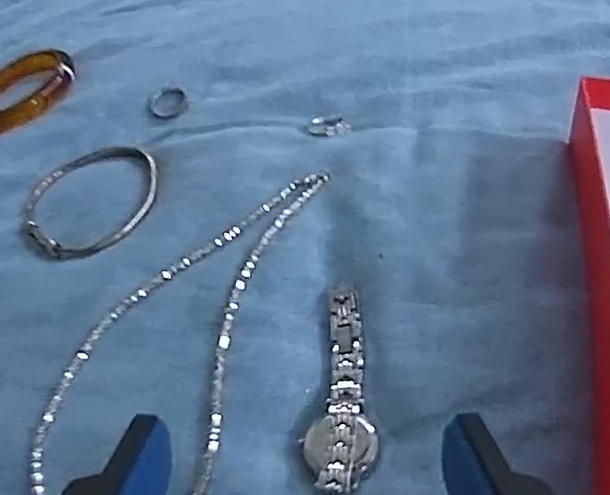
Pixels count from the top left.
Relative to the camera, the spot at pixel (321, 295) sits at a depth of 20 centimeters.
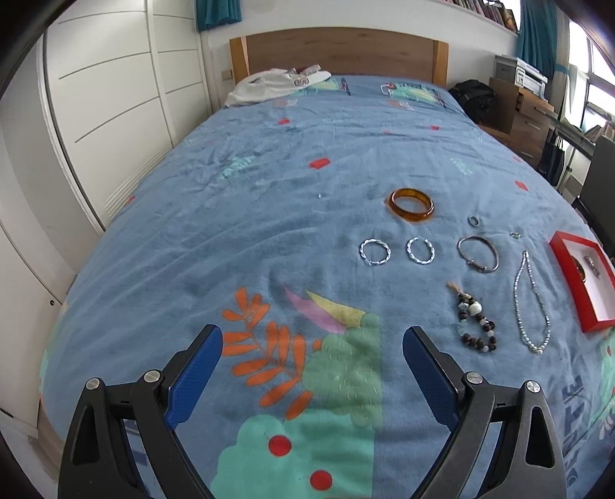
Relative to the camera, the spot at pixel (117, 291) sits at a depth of 28 centimeters.
